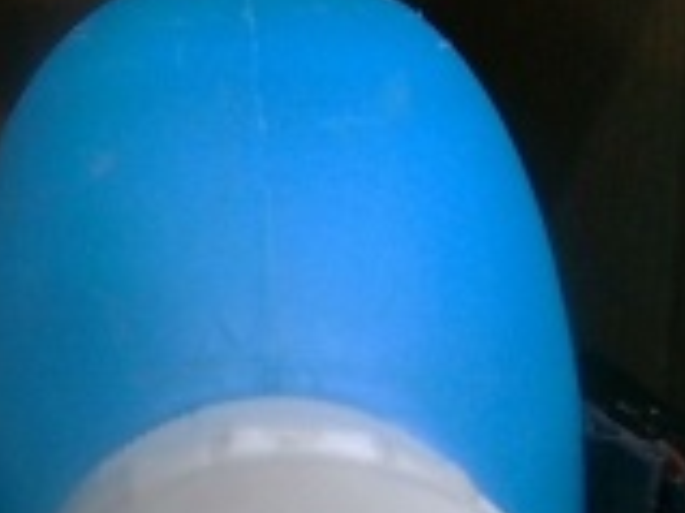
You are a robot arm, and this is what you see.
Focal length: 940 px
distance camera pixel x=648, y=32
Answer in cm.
11.7 cm
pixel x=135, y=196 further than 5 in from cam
no
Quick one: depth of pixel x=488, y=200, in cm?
7.9 cm
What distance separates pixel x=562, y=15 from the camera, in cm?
12.0 cm
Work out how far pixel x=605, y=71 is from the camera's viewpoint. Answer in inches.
5.0 in
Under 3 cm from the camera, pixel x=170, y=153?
no
